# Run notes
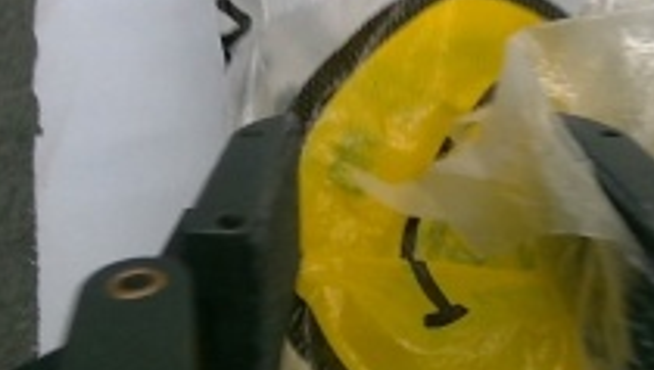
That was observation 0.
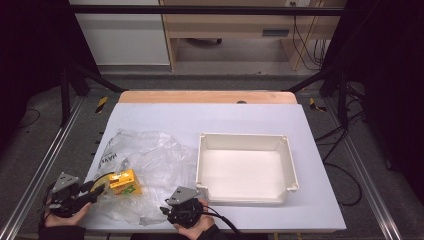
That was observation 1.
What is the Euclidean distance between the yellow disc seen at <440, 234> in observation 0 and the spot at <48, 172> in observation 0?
about 0.088 m

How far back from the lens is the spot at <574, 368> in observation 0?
about 0.088 m

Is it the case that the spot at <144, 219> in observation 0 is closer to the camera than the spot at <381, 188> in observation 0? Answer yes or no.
no

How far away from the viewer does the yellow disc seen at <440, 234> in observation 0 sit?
about 0.098 m

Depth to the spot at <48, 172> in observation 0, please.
about 0.143 m

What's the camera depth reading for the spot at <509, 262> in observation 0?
about 0.094 m

